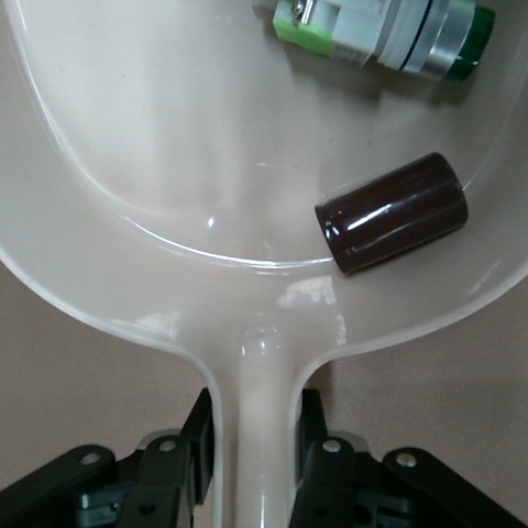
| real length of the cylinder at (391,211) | 5.8 cm. |
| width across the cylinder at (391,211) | 3.4 cm. |
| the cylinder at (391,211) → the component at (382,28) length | 7.0 cm. |
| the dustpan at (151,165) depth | 19.1 cm. |
